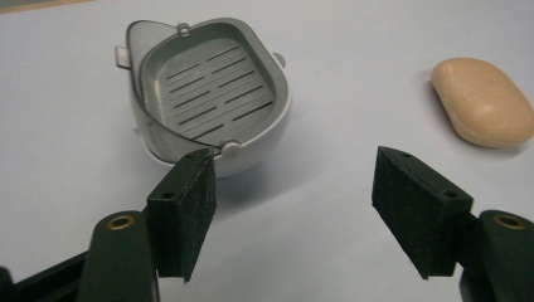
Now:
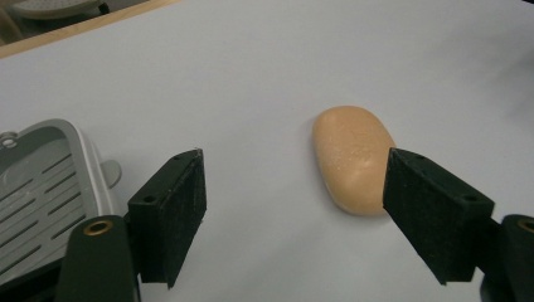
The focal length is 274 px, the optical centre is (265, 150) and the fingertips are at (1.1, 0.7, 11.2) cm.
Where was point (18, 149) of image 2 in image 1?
[187, 40]
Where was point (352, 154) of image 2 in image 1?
[482, 89]
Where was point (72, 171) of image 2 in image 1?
[237, 59]
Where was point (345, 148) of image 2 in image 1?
[474, 84]
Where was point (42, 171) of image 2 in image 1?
[206, 59]
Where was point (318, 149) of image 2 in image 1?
[443, 86]
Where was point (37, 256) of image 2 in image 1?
[214, 113]
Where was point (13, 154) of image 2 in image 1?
[182, 44]
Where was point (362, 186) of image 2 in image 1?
[494, 116]
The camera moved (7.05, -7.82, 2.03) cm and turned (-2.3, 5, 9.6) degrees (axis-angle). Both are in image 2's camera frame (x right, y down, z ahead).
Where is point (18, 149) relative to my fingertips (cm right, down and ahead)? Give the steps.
Match in image 1: (187, 40)
Lens distortion: small
With the camera's turn undone = (187, 40) rotated by (2.3, -5, -9.6) degrees = (140, 41)
Shift in x = 140 − 18 = 122 px
Pixels from centre = 140 − 265 = -125 px
Depth = (focal length × move right − pixels from centre × move ahead) ÷ shift = (274 × 7.05 − (-125) × 2.03) ÷ 122 = (1931.7 − (-253.75)) ÷ 122 = 2185.45 ÷ 122 = 17.9 cm
Right of the camera ≈ -16.4 cm
Down from the camera ≈ -0.1 cm
From the fingertips = (right, down, depth) − fingertips = (-16.4, -0.1, 17.9) − (1.1, 0.7, 11.2) = (-17.5, -0.8, 6.7) cm
Would the fingertips close on that exact spot? no
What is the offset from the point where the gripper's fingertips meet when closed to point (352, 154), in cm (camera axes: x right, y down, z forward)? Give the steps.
Match in image 1: (482, 89)
Lens distortion: small
With the camera's turn undone = (482, 89) rotated by (2.3, -5, -9.6) degrees = (435, 50)
Shift in y = 50 − 154 = -104 px
Pixels from centre = 50 − 150 = -100 px
Depth = (focal length × move down − pixels from centre × move ahead) ÷ shift = (274 × (-7.82) − (-100) × 2.03) ÷ (-104) = (-2142.68 − (-203)) ÷ (-104) = -1939.68 ÷ (-104) = 18.7 cm
Right of the camera = (x − centre x) × depth ÷ focal length = (352 − 265) × 18.7 ÷ 274 = 5.9 cm
Down from the camera = (y − centre y) × depth ÷ focal length = (154 − 150) × 18.7 ÷ 274 = 0.3 cm
From the fingertips = (right, down, depth) − fingertips = (5.9, 0.3, 18.7) − (1.1, 0.7, 11.2) = (4.8, -0.4, 7.5) cm
Would the fingertips close on that exact spot? no
